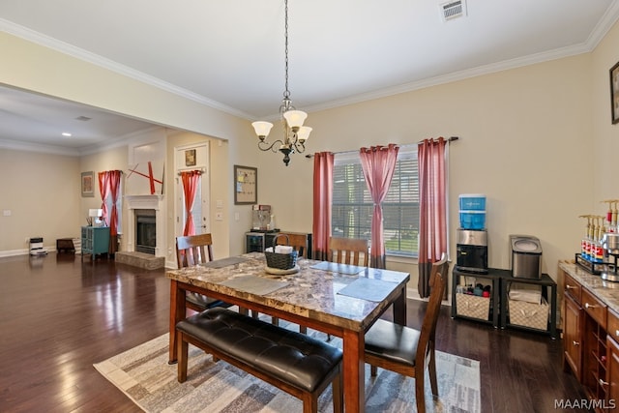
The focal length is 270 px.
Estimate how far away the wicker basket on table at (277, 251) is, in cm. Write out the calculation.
Opposite edges: (280, 233), (280, 270)
Actual size ~ 27.9 cm
Size in the image = 270 - 233 = 37 px
Depth = focal length * actual size / size in the image = 270 * 27.9 / 37 = 203.6 cm
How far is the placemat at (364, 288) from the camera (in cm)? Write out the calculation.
Opposite edges: (338, 293), (396, 284)
Actual size ~ 38.0 cm
Size in the image = sqrt((396 - 338)**2 + (293 - 284)**2) = 59 px
Depth = focal length * actual size / size in the image = 270 * 38.0 / 59 = 173.9 cm
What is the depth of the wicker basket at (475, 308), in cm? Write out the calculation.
Opposite edges: (456, 304), (489, 309)
Actual size ~ 37.3 cm
Size in the image = sqrt((489 - 456)**2 + (309 - 304)**2) = 33 px
Depth = focal length * actual size / size in the image = 270 * 37.3 / 33 = 305.2 cm
